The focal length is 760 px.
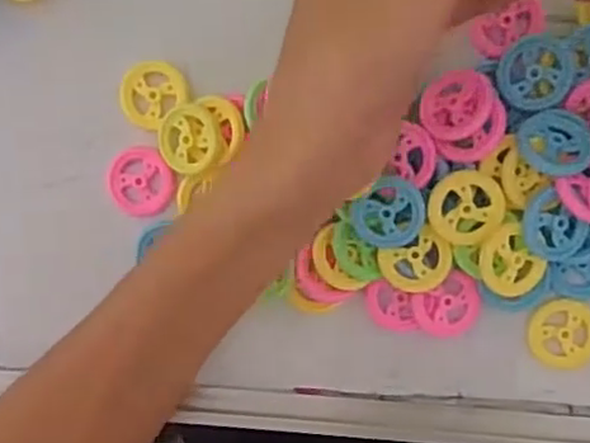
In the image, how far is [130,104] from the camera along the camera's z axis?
34.0cm

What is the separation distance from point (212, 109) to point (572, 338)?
18.1 centimetres

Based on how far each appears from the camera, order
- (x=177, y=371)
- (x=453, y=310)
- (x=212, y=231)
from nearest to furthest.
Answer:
(x=212, y=231) → (x=177, y=371) → (x=453, y=310)

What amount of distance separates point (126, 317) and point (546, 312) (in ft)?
0.572

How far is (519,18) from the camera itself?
0.320 meters

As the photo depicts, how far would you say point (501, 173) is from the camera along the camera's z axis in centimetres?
30.5

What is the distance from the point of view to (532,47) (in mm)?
311

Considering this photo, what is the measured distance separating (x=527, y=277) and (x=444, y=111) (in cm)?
7.5

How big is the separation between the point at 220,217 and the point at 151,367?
6.7 cm

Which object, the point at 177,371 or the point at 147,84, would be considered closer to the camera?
the point at 177,371

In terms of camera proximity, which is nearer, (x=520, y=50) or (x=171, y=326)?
(x=171, y=326)

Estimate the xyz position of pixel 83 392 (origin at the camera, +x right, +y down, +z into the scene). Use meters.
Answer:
(-0.079, 0.064, 0.281)

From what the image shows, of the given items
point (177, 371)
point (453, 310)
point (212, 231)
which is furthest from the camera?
point (453, 310)

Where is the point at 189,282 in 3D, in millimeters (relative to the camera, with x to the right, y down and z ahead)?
(-36, 21, 263)

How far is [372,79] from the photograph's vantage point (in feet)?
0.778

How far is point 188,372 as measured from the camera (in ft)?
0.965

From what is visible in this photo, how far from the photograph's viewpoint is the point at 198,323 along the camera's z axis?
278mm

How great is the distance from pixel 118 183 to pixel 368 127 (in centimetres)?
14.2

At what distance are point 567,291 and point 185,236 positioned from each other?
0.165 metres

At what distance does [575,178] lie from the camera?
0.964 feet

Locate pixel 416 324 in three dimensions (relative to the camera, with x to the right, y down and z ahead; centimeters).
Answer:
(5.2, 4.4, 32.2)

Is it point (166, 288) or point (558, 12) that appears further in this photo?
point (558, 12)

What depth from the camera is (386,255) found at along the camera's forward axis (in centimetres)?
31.5
